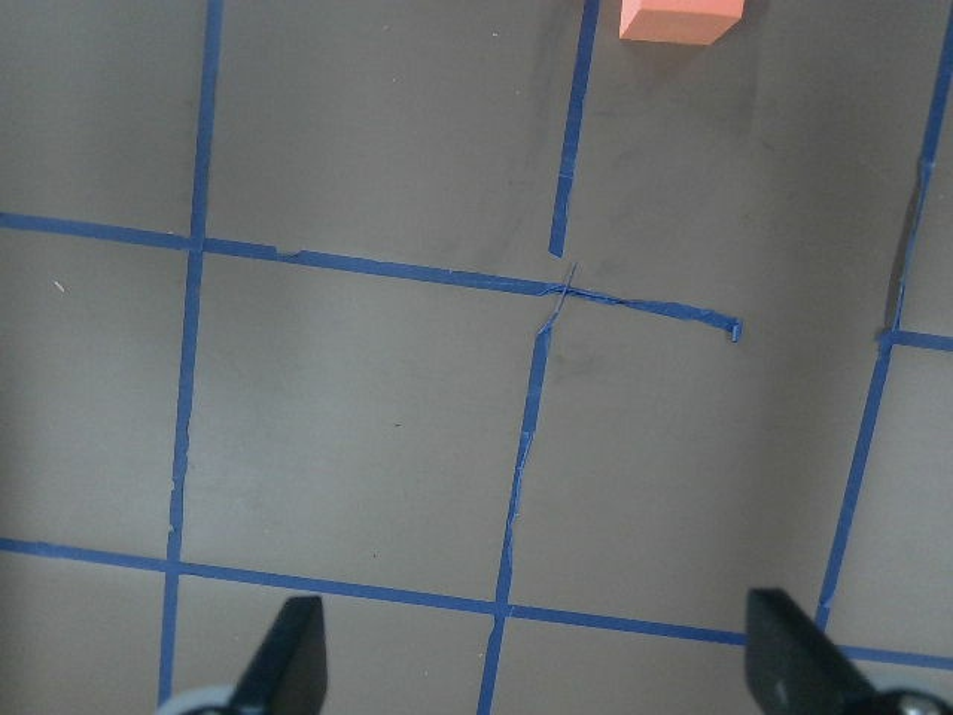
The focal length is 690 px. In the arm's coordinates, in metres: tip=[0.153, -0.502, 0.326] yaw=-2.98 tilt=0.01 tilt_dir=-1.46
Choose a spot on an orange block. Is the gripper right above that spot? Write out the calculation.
Orange block: at (673, 29)
Going straight down, the gripper lands at: (500, 399)
Offset right in the image ≈ 0.109 m
Offset up in the image ≈ 0.229 m
Image right, in the arm's axes = (cos(yaw), sin(yaw)) = (cos(-2.98), sin(-2.98)) = (-0.987, -0.161)
Image up, in the arm's axes = (-sin(yaw), cos(yaw)) = (0.161, -0.987)
Move = offset right × image right + offset up × image up = 0.109 × (-0.987, -0.161) + 0.229 × (0.161, -0.987) = (-0.071, -0.244) m
New position = tip + move = (0.153, -0.502) + (-0.071, -0.244) = (0.082, -0.746) m
Distance to move = √((-0.071)² + (-0.244)²) = 0.254 m
Lined up (within 0.02 m)? 0.254 ≥ 0.02, so no
